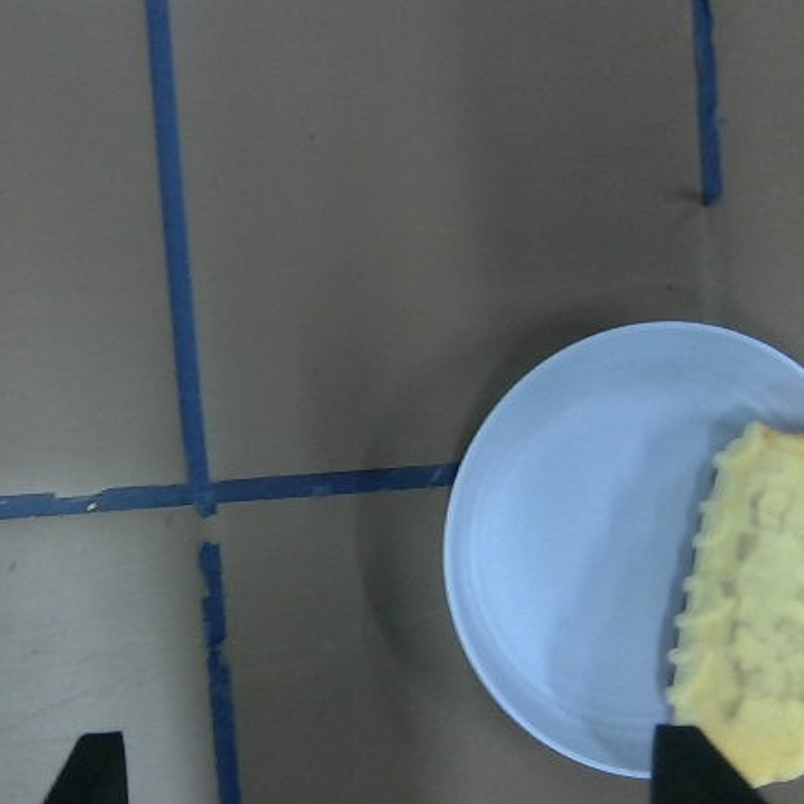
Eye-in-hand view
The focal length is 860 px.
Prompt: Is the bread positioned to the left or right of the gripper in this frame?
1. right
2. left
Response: 1. right

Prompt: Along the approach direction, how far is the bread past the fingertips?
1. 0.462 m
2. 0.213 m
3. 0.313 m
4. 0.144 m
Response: 2. 0.213 m

